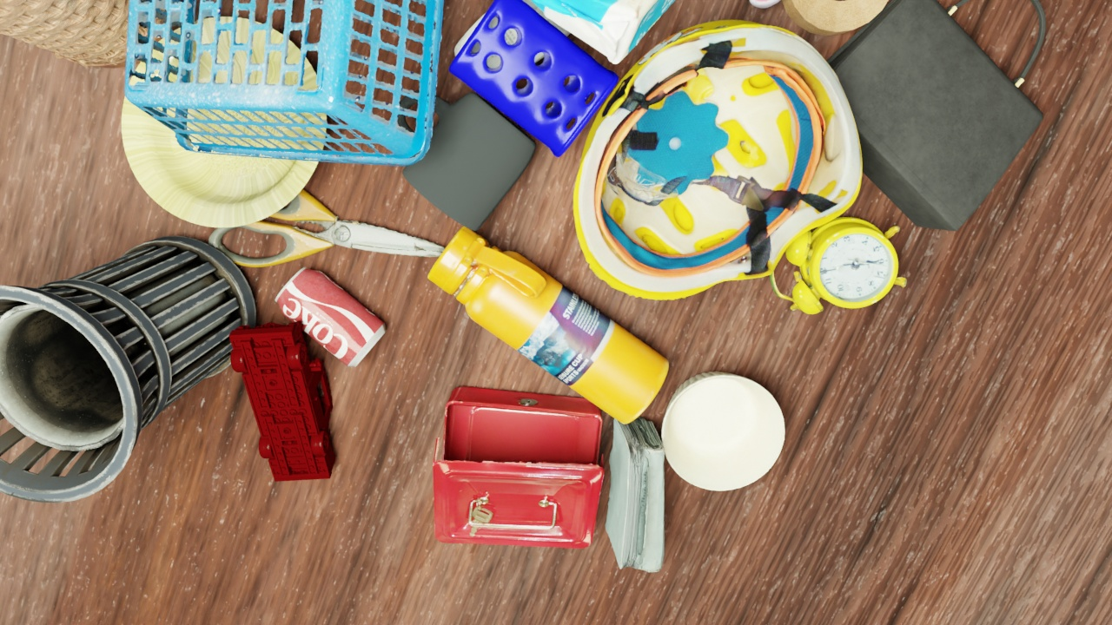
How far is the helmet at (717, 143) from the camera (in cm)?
67.9
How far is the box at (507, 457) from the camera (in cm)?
77.7
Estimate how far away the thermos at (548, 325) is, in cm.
74.0
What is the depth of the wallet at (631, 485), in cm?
77.2
